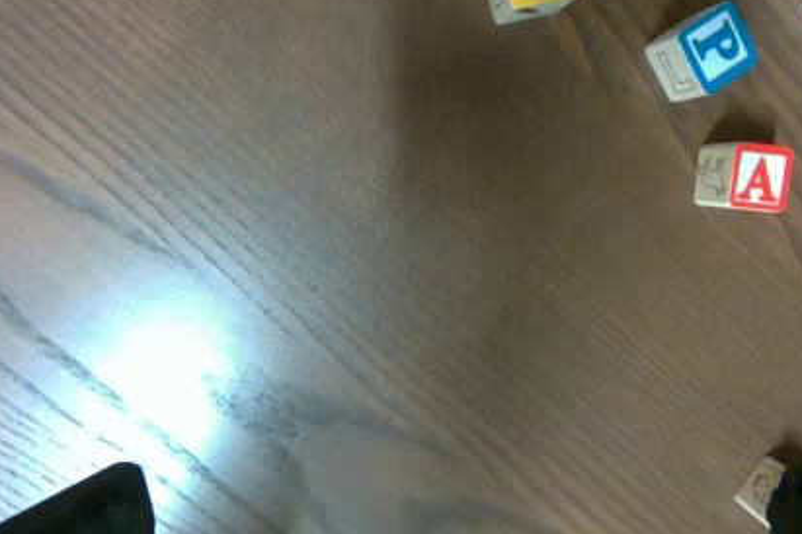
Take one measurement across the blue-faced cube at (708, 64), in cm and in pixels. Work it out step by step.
Real span: about 3.2 cm
Opposite edges: (687, 22), (720, 88)
Span in pixels = sqrt((720 - 687)^2 + (88 - 22)^2) = 74 px
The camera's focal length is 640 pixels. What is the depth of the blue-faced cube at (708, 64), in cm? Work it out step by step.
Distance from the camera = focal length * real span / span in pixels = 640 * 3.2 / 74 = 27.7 cm
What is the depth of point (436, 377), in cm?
30.3
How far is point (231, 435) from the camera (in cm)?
29.0
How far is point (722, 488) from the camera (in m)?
0.342
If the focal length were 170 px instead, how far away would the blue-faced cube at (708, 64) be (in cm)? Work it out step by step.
Distance from the camera = focal length * real span / span in pixels = 170 * 3.2 / 74 = 7.4 cm
